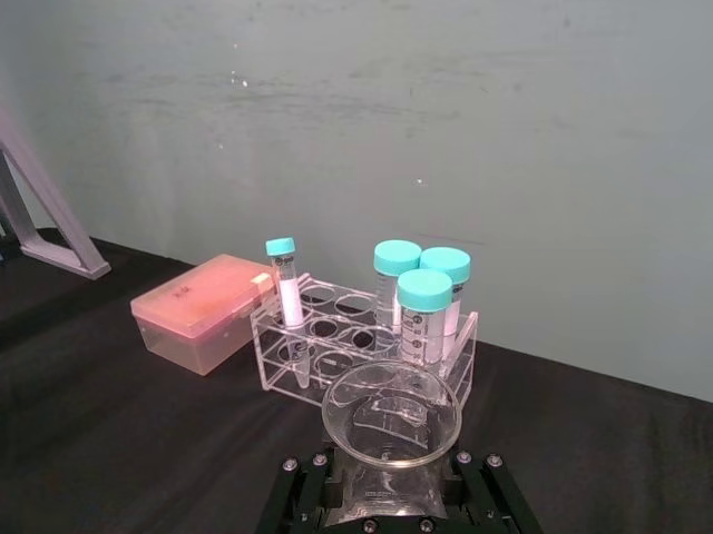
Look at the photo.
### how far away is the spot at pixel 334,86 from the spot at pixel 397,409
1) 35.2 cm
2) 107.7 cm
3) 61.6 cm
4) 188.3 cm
3

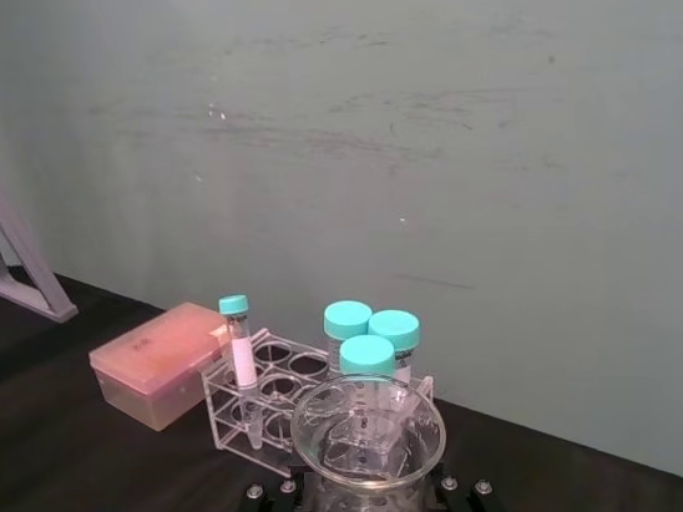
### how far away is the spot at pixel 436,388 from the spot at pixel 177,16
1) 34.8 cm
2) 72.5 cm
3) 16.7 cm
2

